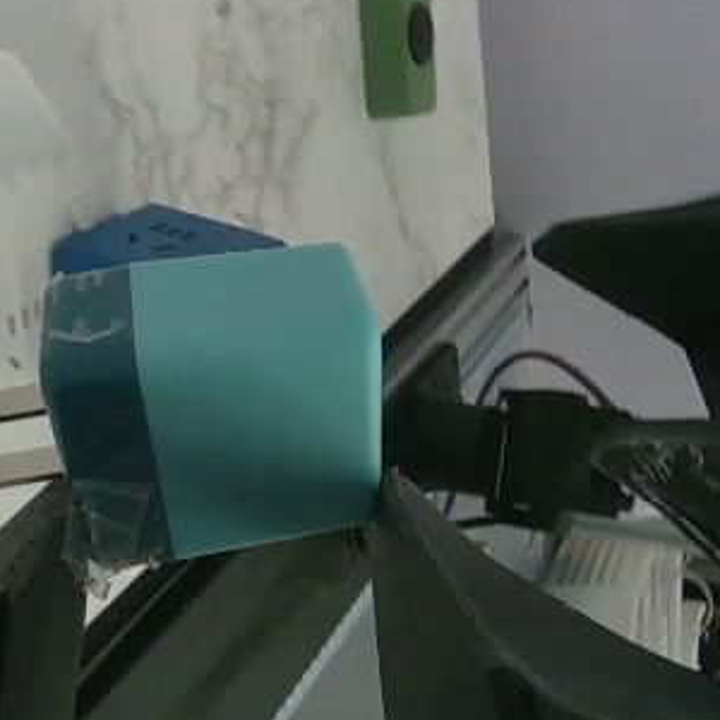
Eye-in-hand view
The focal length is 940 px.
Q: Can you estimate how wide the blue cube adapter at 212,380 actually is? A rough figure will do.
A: I'd put it at 43 mm.
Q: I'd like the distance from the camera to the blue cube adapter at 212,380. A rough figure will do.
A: Maybe 122 mm.
